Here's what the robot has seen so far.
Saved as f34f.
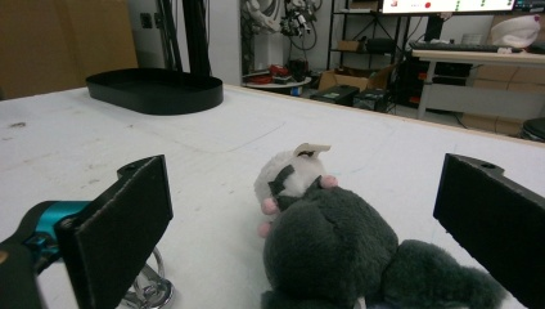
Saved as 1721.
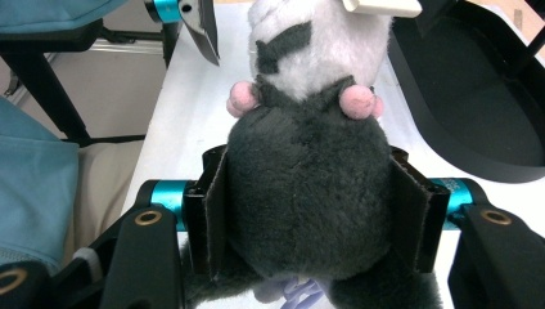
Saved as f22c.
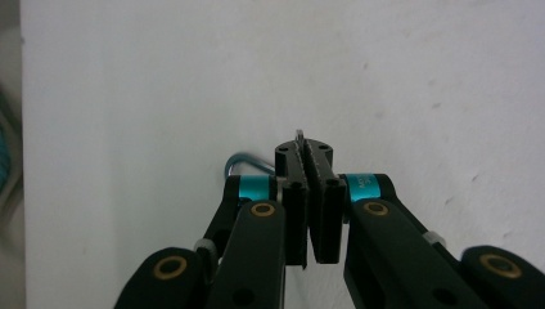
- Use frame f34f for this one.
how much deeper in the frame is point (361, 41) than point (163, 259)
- ~2.7 m
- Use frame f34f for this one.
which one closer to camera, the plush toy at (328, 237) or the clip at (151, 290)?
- the plush toy
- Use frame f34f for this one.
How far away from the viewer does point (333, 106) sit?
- ~0.5 m
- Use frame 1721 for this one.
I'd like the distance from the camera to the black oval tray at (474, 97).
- ~0.3 m
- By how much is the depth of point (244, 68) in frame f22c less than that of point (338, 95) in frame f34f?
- 1.5 m
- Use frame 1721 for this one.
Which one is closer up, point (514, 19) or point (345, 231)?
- point (345, 231)
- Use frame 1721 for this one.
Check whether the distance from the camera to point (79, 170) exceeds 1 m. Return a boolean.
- false
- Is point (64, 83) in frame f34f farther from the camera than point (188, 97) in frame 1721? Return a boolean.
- true
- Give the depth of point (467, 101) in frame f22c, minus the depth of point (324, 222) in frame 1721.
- 0.1 m
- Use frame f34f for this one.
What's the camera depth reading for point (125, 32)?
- ~1.8 m
